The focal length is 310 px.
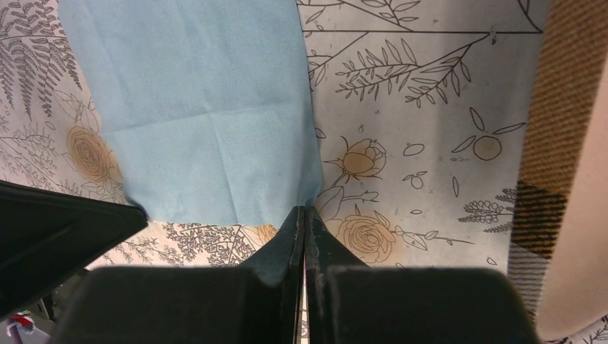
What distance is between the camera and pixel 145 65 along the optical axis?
0.159 metres

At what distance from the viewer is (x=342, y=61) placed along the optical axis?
0.121 metres

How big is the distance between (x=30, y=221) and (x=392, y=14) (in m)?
0.196

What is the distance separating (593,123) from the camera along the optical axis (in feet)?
0.190

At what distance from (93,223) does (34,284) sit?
0.039m

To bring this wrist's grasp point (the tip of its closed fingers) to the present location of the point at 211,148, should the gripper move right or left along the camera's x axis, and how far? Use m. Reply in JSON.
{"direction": "left", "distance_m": 0.049}

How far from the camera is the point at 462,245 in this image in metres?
0.129

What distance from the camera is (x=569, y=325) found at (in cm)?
8.9

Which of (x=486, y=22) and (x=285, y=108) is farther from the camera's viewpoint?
(x=285, y=108)

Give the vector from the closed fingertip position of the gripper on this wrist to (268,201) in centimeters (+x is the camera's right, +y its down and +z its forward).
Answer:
(-1.9, -0.5, 1.0)

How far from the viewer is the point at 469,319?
3.0 centimetres

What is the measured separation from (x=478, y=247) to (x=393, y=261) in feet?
0.119

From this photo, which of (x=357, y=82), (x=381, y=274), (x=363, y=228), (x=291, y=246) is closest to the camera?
(x=381, y=274)

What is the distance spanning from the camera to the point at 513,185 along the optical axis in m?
0.114

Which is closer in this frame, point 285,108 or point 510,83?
point 510,83

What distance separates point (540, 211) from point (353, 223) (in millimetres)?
83

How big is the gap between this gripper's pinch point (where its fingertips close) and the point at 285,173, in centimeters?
2.2

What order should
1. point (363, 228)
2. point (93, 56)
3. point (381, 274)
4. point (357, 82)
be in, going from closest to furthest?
point (381, 274)
point (357, 82)
point (363, 228)
point (93, 56)

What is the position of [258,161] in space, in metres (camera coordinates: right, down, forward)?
(-0.024, -0.007, 0.153)

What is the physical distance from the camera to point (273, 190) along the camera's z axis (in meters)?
0.156

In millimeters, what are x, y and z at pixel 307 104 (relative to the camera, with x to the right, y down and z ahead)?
(0, -30, 133)

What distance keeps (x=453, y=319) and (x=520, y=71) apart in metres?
0.102

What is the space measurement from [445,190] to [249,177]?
92 millimetres

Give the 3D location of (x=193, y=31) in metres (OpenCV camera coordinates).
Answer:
(-0.052, -0.066, 0.141)

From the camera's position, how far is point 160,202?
19.3 cm

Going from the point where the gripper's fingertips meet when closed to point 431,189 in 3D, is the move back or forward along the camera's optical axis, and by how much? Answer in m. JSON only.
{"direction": "back", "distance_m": 0.024}

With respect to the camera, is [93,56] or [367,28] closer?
[367,28]
